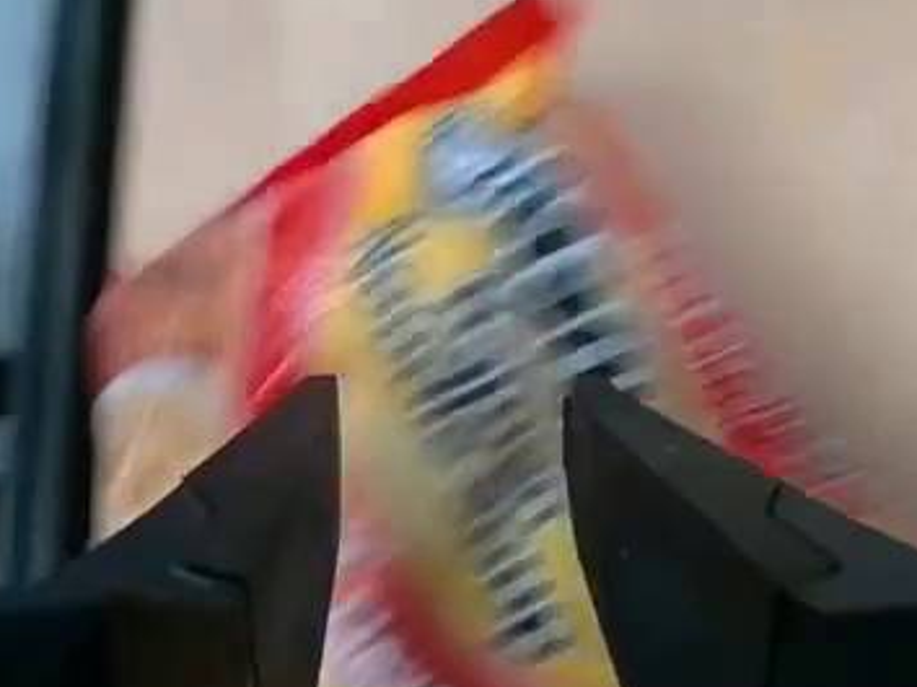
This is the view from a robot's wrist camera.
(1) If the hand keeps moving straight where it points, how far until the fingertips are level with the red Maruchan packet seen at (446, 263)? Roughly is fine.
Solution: roughly 0.02 m
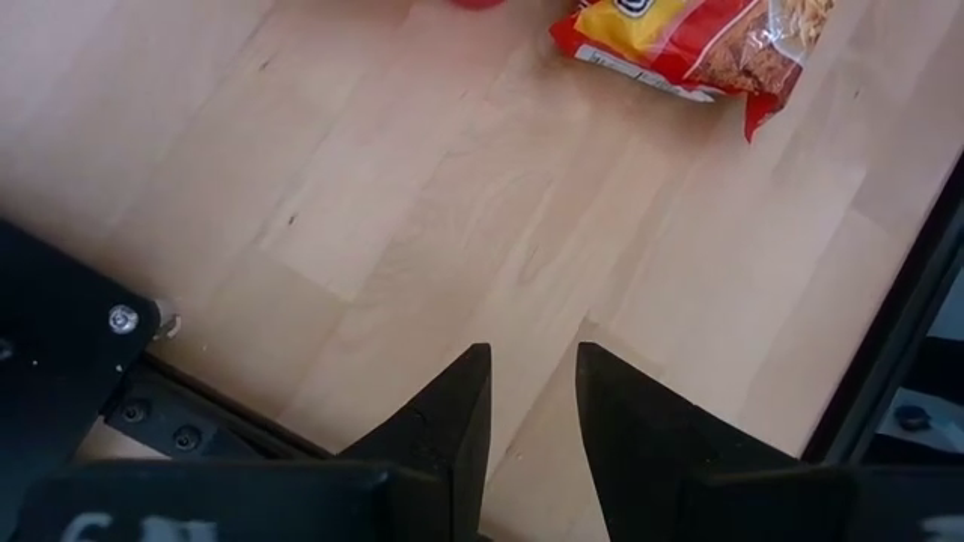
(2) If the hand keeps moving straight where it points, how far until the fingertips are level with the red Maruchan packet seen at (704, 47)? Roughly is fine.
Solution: roughly 0.12 m
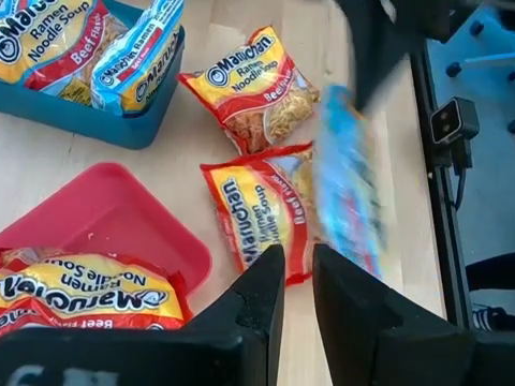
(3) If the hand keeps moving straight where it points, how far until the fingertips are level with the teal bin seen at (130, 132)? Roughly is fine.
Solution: roughly 0.22 m
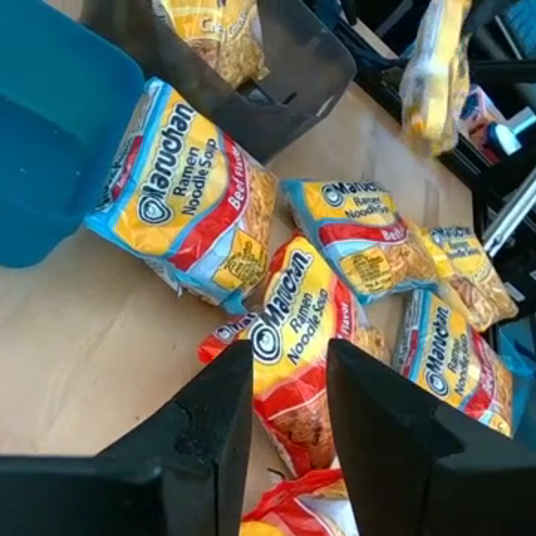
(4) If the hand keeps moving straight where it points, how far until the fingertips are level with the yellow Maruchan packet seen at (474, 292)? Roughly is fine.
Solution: roughly 0.32 m
